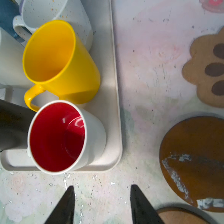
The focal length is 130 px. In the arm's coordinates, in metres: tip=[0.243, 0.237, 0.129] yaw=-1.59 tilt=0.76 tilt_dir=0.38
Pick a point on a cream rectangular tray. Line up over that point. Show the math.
Cream rectangular tray: pixel (107, 58)
Where the gripper would land: (125, 168)
Offset right in the image ≈ -0.029 m
Offset up in the image ≈ 0.187 m
Image right, in the arm's axes = (cos(yaw), sin(yaw)) = (cos(-1.59), sin(-1.59)) = (-0.019, -1.000)
Image up, in the arm's axes = (-sin(yaw), cos(yaw)) = (1.000, -0.019)
Move = offset right · image right + offset up · image up = -0.029 · (-0.019, -1.000) + 0.187 · (1.000, -0.019) = (0.188, 0.025) m
New position = tip + move = (0.243, 0.237) + (0.188, 0.025) = (0.431, 0.262) m
Length of the move = √(0.188² + 0.025²) = 0.190 m
Lined up to begin with (within 0.02 m)? 0.190 ≥ 0.02, so no
